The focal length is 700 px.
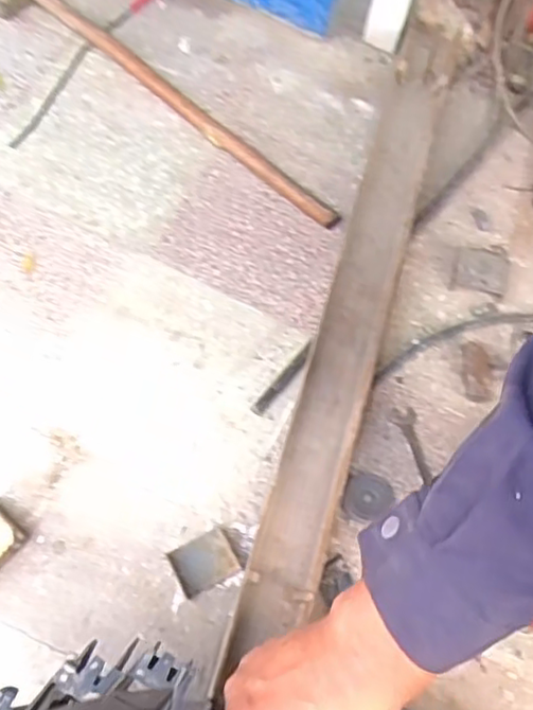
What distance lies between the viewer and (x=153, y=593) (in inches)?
44.20

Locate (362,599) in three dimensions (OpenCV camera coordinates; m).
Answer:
(0.056, 0.140, 0.389)

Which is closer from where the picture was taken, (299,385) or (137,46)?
(299,385)

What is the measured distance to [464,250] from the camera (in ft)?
4.613

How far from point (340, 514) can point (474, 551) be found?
869mm

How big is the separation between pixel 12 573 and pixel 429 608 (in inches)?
37.28

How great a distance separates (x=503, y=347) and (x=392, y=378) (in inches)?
9.26

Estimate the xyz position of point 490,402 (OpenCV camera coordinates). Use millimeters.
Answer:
(415, 89, 1290)

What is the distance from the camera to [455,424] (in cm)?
128.1

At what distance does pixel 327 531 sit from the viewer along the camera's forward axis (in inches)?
45.38

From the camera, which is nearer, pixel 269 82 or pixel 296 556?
pixel 296 556

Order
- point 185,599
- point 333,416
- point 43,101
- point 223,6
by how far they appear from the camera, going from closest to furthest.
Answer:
point 185,599
point 333,416
point 43,101
point 223,6

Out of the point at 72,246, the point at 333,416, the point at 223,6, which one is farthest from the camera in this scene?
the point at 223,6

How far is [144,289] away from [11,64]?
64.0 centimetres

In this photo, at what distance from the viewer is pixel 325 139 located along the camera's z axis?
5.060ft

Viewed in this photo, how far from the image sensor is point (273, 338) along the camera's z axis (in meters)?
1.337

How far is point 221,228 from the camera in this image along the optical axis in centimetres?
144.0

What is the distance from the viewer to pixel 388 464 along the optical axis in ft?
4.042

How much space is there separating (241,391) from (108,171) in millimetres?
565

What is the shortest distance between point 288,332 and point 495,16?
891 millimetres

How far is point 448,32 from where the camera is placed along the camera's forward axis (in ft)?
5.443

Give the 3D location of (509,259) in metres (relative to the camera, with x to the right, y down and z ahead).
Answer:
(0.489, -0.191, 1.428)

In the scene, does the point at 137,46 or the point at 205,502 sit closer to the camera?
the point at 205,502
